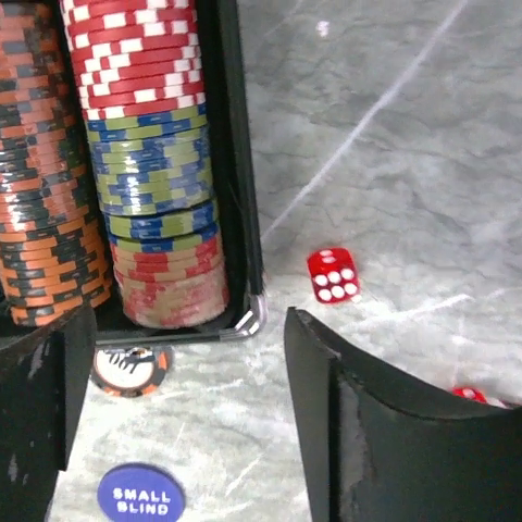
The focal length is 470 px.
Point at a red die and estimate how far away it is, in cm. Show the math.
Pixel: (333, 271)
Endpoints: (327, 249), (340, 301)
Span in the image = √((340 - 327)² + (301 - 249)²) = 54 px
True span ≈ 2.1 cm
Distance from the camera = focal length × true span / span in the image = 470 × 2.1 / 54 = 18.3 cm
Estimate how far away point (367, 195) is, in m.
0.19
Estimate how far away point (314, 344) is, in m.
0.11
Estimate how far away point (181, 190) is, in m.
0.15
